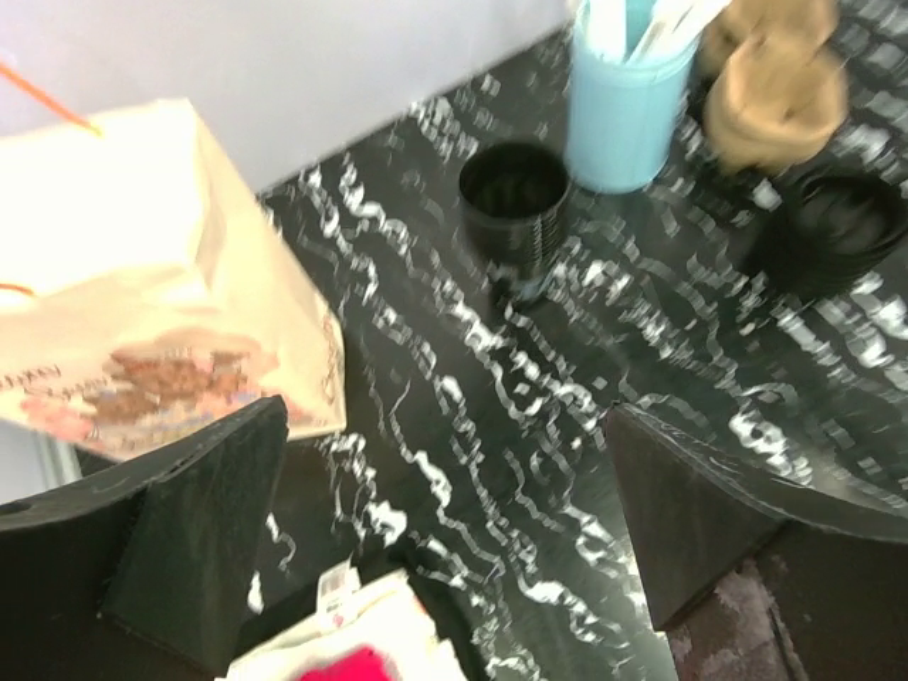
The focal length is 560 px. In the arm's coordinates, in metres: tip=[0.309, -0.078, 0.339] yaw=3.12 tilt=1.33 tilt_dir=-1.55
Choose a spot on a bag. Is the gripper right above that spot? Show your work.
Bag: pixel (159, 308)
Where the gripper would land: (516, 552)
Gap right in the picture ≈ -0.183 m
Gap up in the picture ≈ 0.106 m
Picture right, in the arm's axes = (cos(yaw), sin(yaw)) = (cos(3.12), sin(3.12)) = (-1.000, 0.022)
Picture up, in the arm's axes = (-sin(yaw), cos(yaw)) = (-0.022, -1.000)
Move = gap right × picture right + gap up × picture up = -0.183 × (-1.000, 0.022) + 0.106 × (-0.022, -1.000) = (0.181, -0.110) m
Goal = tip + move = (0.309, -0.078) + (0.181, -0.110) = (0.490, -0.188) m
Length of the move = √(0.181² + (-0.110)²) = 0.212 m
Lined up (within 0.02 m)? 0.212 ≥ 0.02, so no
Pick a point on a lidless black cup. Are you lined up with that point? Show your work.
Lidless black cup: pixel (515, 183)
Where the gripper would land: (516, 552)
Gap right in the picture ≈ 0.017 m
Gap up in the picture ≈ 0.291 m
Picture right, in the arm's axes = (cos(yaw), sin(yaw)) = (cos(3.12), sin(3.12)) = (-1.000, 0.022)
Picture up, in the arm's axes = (-sin(yaw), cos(yaw)) = (-0.022, -1.000)
Move = gap right × picture right + gap up × picture up = 0.017 × (-1.000, 0.022) + 0.291 × (-0.022, -1.000) = (-0.023, -0.291) m
Goal = tip + move = (0.309, -0.078) + (-0.023, -0.291) = (0.286, -0.369) m
Length of the move = √((-0.023)² + (-0.291)²) = 0.292 m
Lined up (within 0.02 m)? 0.292 ≥ 0.02, so no
